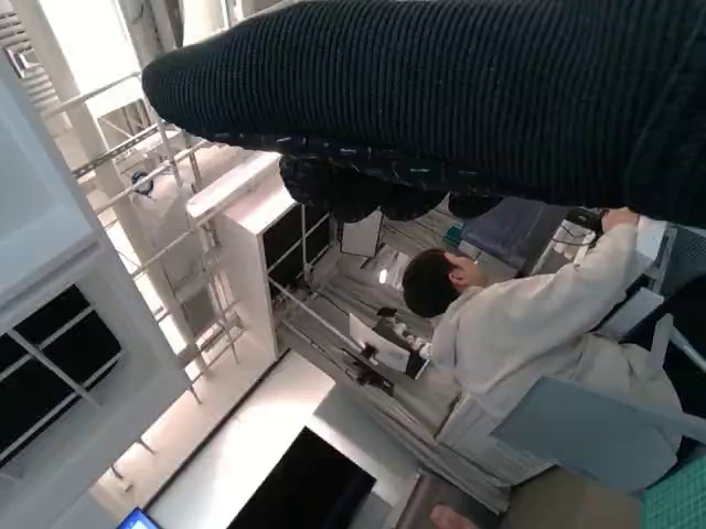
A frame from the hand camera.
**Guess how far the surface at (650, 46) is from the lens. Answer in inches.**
2.0 inches

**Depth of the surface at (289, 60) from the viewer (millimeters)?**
70 millimeters

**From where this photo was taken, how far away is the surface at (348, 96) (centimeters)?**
6.8 centimeters

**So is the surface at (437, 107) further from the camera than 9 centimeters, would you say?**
no

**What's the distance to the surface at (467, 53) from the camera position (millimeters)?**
60 millimeters

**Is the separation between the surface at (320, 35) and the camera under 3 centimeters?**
no

